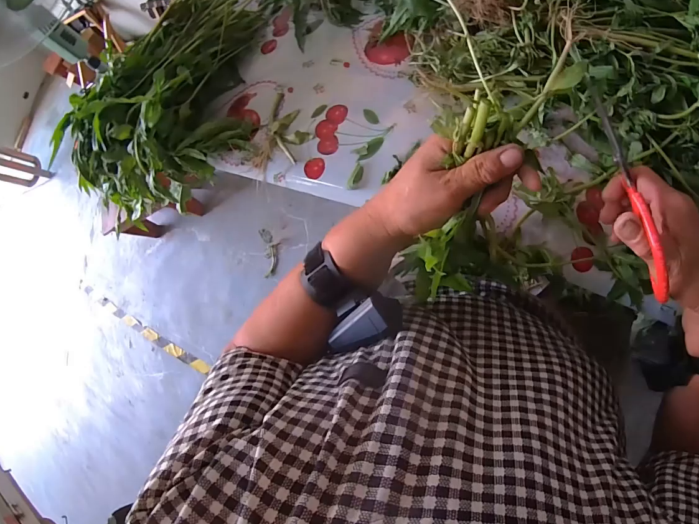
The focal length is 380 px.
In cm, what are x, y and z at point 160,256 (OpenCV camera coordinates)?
(-85.0, -4.3, 156.8)

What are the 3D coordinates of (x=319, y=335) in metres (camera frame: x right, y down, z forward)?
(-0.028, 0.066, 0.344)

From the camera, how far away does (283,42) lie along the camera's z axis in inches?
18.53

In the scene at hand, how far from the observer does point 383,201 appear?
28.8 cm

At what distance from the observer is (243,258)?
137.1cm

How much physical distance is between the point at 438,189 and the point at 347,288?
11.3 cm

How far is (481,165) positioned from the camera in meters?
0.24

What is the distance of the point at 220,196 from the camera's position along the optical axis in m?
1.46

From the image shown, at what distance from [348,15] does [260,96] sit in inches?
6.22

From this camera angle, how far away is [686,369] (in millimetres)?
223

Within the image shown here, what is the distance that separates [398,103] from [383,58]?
7.1 cm

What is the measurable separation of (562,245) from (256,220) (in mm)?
1173

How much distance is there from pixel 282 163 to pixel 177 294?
126.9 cm

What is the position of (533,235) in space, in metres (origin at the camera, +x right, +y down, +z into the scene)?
(0.179, -0.029, 0.344)

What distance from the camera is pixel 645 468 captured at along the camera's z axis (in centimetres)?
24.9

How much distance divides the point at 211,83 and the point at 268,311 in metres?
0.36

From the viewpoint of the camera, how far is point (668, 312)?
29.4 cm

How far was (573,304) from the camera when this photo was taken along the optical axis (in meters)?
0.51
